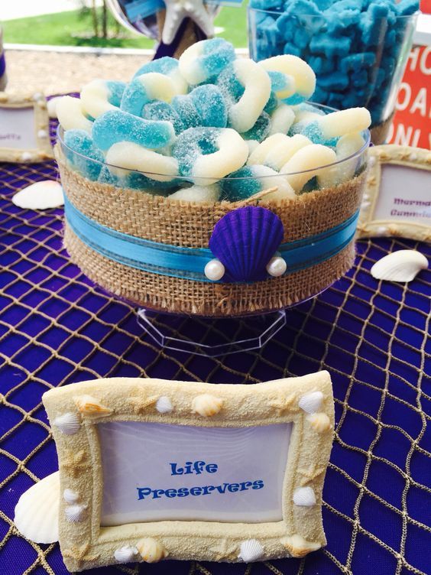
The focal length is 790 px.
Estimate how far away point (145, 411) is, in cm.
40.4
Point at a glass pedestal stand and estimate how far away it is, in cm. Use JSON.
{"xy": [211, 331], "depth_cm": 58.9}
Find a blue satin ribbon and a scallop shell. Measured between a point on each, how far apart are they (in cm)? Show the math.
Blue satin ribbon: pixel (197, 255), depth ≈ 47.8 cm
Scallop shell: pixel (246, 242), depth ≈ 45.9 cm
Offset in the image plane ≈ 3.0 cm
Depth offset = 47.8 − 45.9 = 1.9 cm
Total distance = √(offset in the image plane² + depth offset²) = √(3.0² + 1.9²) = 3.6 cm
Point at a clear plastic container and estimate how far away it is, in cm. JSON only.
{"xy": [341, 55], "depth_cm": 69.0}
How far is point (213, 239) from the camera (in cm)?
46.7
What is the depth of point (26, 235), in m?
0.71
